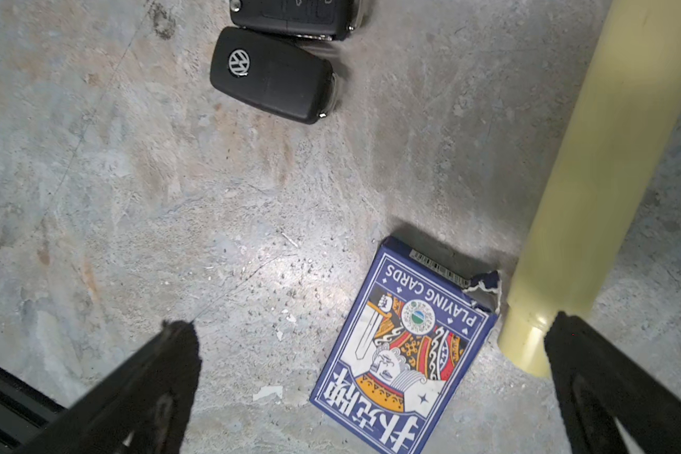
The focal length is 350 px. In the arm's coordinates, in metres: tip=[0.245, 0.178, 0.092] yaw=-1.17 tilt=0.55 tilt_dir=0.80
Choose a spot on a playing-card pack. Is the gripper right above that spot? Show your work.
Playing-card pack: at (403, 353)
Going straight down, the gripper lands at: (405, 310)
Offset right in the picture ≈ -0.002 m
Offset up in the picture ≈ -0.020 m
Picture right, in the arm's axes = (cos(yaw), sin(yaw)) = (cos(-1.17), sin(-1.17)) = (0.390, -0.921)
Picture up, in the arm's axes = (-sin(yaw), cos(yaw)) = (0.921, 0.390)
Move = offset right × picture right + offset up × picture up = -0.002 × (0.390, -0.921) + (-0.020) × (0.921, 0.390) = (-0.019, -0.006) m
New position = tip + move = (0.245, 0.178) + (-0.019, -0.006) = (0.226, 0.172) m
Distance to move = √((-0.019)² + (-0.006)²) = 0.01992 m
Lined up (within 0.02 m)? 0.01992 < 0.02, so yes
